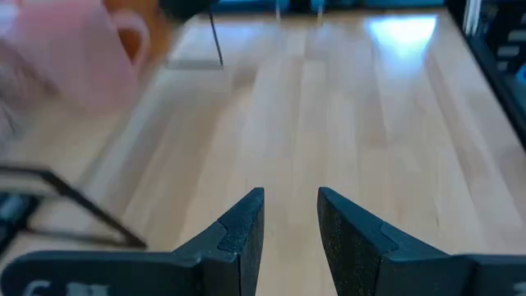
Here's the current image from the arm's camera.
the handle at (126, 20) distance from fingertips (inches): 12.0
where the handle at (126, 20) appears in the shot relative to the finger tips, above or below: above
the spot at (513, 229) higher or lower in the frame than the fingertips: lower
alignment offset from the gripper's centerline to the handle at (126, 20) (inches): left: 6.6, then up: 3.7
